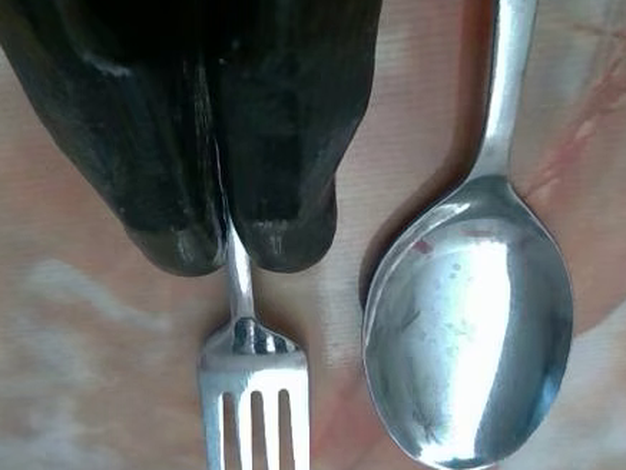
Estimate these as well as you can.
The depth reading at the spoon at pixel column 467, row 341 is 10.5 cm.
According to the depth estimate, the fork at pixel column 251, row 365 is 12.8 cm from the camera.
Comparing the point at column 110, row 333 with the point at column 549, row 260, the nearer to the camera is the point at column 549, row 260.
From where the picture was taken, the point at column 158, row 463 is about 14.7 cm away.
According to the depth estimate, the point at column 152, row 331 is 12.3 cm from the camera.
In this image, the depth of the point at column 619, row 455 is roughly 14.5 cm.
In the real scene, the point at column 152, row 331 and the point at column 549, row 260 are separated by 8.2 cm, point to point.
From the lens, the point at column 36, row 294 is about 11.9 cm away.
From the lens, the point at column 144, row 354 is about 12.7 cm away.
